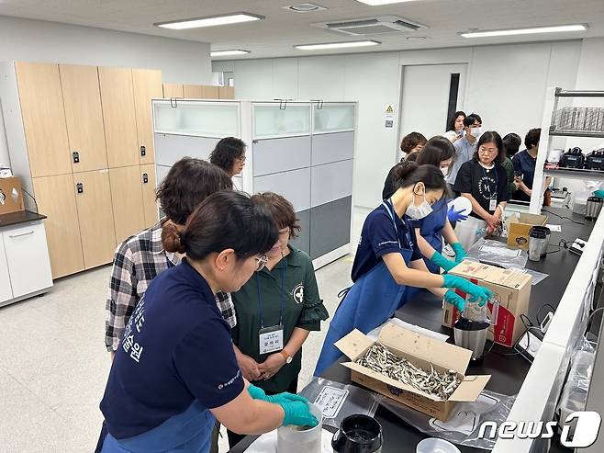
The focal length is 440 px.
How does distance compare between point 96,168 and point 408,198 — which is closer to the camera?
point 408,198

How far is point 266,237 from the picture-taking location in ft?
3.60

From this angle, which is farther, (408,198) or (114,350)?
(408,198)

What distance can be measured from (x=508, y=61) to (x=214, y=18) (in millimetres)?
4072

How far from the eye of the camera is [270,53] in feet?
24.8

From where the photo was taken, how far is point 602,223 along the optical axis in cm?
140

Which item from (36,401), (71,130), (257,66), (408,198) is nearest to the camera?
(408,198)

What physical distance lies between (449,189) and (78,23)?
4.42 metres

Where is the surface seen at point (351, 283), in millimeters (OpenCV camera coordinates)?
(500, 580, 4512)

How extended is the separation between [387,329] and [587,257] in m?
0.70

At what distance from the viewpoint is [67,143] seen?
4.40 metres

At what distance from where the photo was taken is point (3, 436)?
8.05 ft

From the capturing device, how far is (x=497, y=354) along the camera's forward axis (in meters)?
1.68

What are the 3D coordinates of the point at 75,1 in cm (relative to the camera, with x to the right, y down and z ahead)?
(-181, -180, 354)

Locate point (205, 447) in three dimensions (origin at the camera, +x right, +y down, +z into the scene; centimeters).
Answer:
(-29, 66, 132)

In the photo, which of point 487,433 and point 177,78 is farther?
point 177,78

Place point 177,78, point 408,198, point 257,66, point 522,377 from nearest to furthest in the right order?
point 522,377, point 408,198, point 177,78, point 257,66

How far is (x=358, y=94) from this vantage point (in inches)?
293

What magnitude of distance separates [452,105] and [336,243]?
318 centimetres

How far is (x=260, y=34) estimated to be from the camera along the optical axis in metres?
5.31

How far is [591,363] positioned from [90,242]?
467 cm

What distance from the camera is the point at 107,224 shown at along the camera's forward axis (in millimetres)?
4875

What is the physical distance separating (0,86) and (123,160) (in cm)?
127
